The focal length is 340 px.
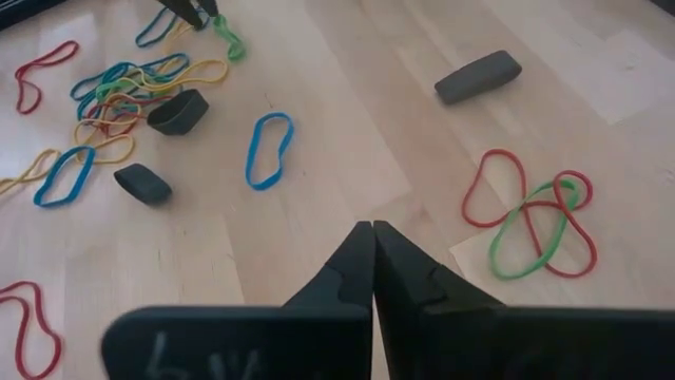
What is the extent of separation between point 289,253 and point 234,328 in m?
0.214

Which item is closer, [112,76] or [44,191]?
[44,191]

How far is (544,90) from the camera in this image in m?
0.259

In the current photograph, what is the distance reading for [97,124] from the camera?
346 millimetres

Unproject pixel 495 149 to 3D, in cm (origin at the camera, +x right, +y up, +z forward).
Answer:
(11.4, 2.8, 24.6)

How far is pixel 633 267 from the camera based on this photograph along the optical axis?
7.70 inches

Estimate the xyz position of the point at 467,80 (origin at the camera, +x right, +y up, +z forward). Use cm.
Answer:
(9.9, 8.1, 25.9)

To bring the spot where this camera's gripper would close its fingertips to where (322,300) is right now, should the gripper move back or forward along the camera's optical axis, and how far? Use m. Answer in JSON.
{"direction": "back", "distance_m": 0.048}

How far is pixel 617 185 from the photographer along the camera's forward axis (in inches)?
8.56

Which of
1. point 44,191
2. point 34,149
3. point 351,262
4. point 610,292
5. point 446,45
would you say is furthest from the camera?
point 34,149

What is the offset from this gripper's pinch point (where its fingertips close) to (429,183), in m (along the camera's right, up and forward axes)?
(0.056, 0.022, 0.136)

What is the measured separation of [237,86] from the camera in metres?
0.332

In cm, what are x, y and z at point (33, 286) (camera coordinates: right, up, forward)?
(-24.7, -8.0, 27.7)

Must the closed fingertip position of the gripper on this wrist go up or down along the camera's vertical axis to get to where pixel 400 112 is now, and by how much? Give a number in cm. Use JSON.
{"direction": "up", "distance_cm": 8.0}

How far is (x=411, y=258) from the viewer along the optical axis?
81mm

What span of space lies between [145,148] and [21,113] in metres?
0.194

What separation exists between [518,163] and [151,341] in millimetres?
251

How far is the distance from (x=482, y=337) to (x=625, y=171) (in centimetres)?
24.9

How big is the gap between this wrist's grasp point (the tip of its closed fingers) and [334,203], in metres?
0.146

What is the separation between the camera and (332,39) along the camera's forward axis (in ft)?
1.092

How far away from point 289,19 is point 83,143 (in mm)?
243

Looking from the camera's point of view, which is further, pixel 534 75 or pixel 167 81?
pixel 167 81

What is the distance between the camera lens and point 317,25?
346mm

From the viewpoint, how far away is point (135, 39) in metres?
0.405

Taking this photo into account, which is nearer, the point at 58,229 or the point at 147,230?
the point at 147,230

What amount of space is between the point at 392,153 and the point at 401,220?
54 millimetres

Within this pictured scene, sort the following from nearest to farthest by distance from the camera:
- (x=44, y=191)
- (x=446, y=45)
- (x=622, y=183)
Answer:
(x=622, y=183), (x=446, y=45), (x=44, y=191)
